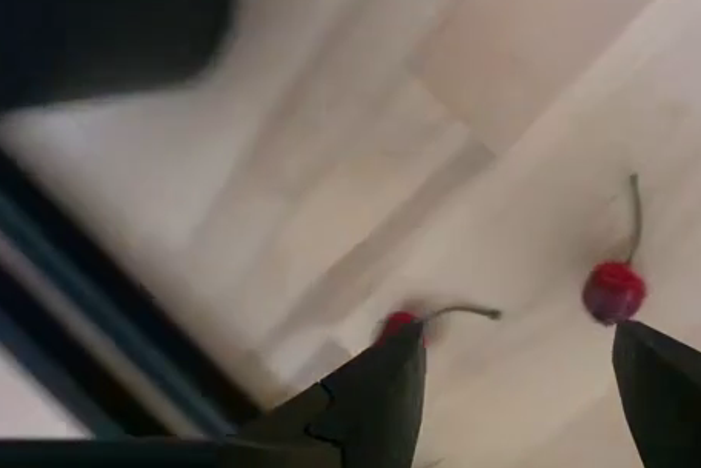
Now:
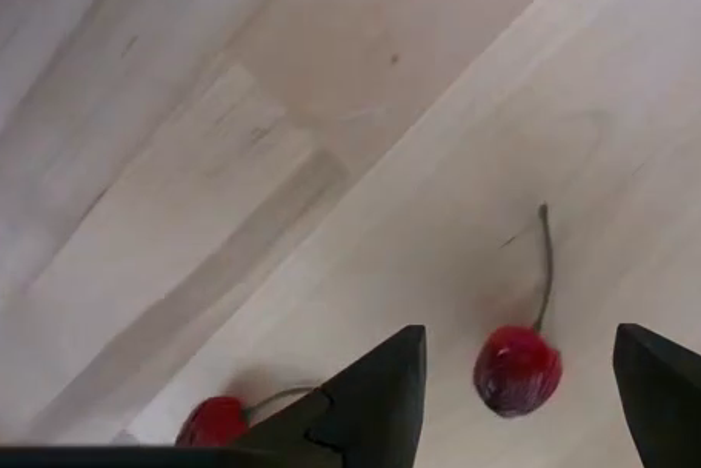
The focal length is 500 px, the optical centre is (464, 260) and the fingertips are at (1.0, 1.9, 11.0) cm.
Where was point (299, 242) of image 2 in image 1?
[453, 205]
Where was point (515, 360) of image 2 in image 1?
[611, 285]
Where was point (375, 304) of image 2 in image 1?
[506, 249]
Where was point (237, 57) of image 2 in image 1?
[416, 75]
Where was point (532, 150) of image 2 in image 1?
[626, 133]
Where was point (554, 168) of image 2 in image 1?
[643, 144]
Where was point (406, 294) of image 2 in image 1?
[528, 242]
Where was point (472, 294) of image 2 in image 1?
[578, 240]
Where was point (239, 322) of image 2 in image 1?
[411, 260]
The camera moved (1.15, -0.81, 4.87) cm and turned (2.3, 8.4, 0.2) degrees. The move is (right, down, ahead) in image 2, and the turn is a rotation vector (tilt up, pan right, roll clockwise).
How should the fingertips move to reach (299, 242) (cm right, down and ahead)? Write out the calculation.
In image 1: (453, 205)
Lens distortion: small
With the camera's turn undone = (453, 205) rotated by (-2.3, -8.4, -0.2) degrees = (379, 225)
Parallax in x = 379 − 299 = 80 px
Pixels from centre = 379 − 464 = -85 px
Depth = (focal length × move right − pixels from centre × move ahead) / parallax = (500 × 1.15 − (-85) × 4.87) / 80 = (575 − (-413.95)) / 80 = 988.95 / 80 = 12.4 cm
Right of the camera = (x − centre x) × depth / focal length = (299 − 464) × 12.4 / 500 = -4.1 cm
Down from the camera = (y − centre y) × depth / focal length = (242 − 260) × 12.4 / 500 = -0.4 cm
From the fingertips = (right, down, depth) − fingertips = (-4.1, -0.4, 12.4) − (1.0, 1.9, 11.0) = (-5.1, -2.3, 1.4) cm
Between the fingers? no
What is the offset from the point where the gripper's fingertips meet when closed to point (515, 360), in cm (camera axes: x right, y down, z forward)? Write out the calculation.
In image 1: (611, 285)
Lens distortion: small
With the camera's turn undone = (611, 285) rotated by (-2.3, -8.4, -0.2) degrees = (535, 304)
Parallax in y = 304 − 360 = -56 px
Pixels from centre = 304 − 260 = 44 px
Depth = (focal length × move down − pixels from centre × move ahead) / parallax = (500 × (-0.81) − 44 × 4.87) / (-56) = (-405 − 214.28) / (-56) = -619.28 / (-56) = 11.1 cm
Right of the camera = (x − centre x) × depth / focal length = (515 − 464) × 11.1 / 500 = 1.1 cm
Down from the camera = (y − centre y) × depth / focal length = (360 − 260) × 11.1 / 500 = 2.2 cm
From the fingertips = (right, down, depth) − fingertips = (1.1, 2.2, 11.1) − (1.0, 1.9, 11.0) = (0.1, 0.3, 0.1) cm
Between the fingers? yes
